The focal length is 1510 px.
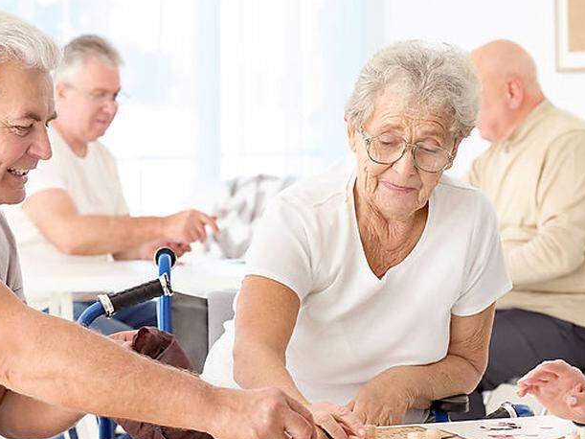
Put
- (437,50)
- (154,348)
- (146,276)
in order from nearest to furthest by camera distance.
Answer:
(154,348) → (437,50) → (146,276)

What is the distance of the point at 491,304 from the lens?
273 centimetres

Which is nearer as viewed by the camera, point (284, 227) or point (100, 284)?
point (284, 227)

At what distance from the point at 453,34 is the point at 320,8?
67cm

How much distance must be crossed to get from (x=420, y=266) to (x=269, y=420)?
30.7 inches

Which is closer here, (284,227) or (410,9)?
(284,227)

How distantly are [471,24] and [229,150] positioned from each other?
1.25 metres

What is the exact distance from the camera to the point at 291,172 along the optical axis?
7.12 metres

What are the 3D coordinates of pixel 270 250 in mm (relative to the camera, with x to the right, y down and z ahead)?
(-38, 54, 2614)

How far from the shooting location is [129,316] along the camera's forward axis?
4680 mm

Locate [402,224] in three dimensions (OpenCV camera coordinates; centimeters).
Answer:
(20, 1, 269)

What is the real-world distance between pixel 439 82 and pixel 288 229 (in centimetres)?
36

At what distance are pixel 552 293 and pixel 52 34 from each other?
112 inches

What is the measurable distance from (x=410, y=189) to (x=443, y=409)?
0.39 m

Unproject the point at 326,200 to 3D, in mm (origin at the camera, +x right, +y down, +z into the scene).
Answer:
(60, -33, 2688)

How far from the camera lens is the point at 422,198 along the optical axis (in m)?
2.62

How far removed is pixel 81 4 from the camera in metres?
6.52

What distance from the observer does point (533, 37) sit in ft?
21.0

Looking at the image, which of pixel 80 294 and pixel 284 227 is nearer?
pixel 284 227

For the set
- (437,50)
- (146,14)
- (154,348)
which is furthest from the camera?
(146,14)

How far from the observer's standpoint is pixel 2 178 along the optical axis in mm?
2211

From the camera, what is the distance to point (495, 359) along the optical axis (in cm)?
437

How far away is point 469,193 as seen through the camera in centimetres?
276
